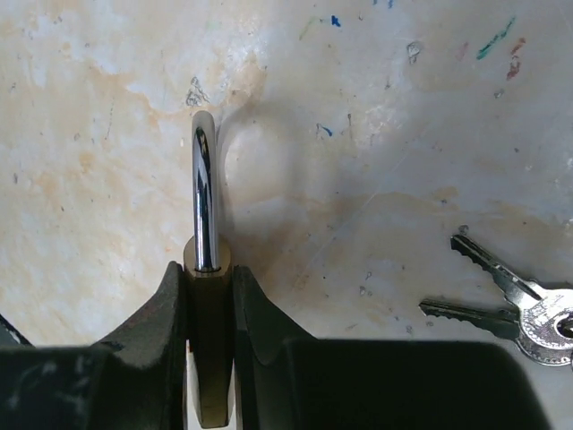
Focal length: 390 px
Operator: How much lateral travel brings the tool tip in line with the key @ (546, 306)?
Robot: That's 9.7 centimetres right.
